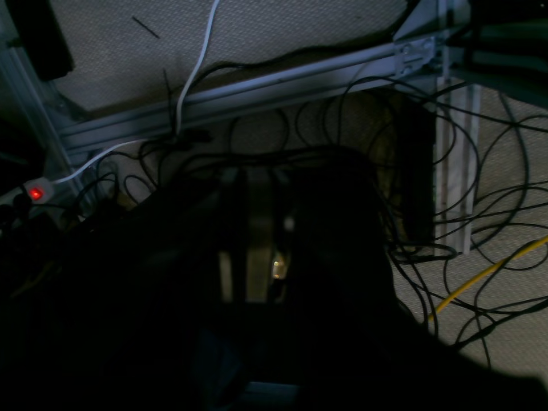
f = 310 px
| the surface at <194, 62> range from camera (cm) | 51.5 |
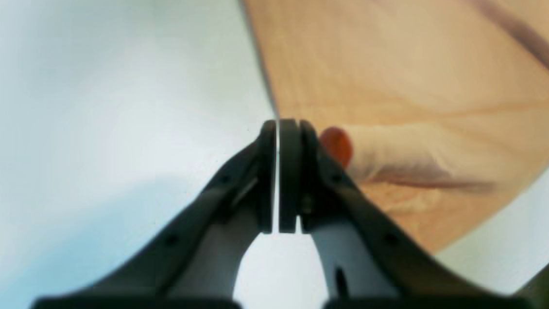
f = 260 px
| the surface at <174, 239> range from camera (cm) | 6.5 |
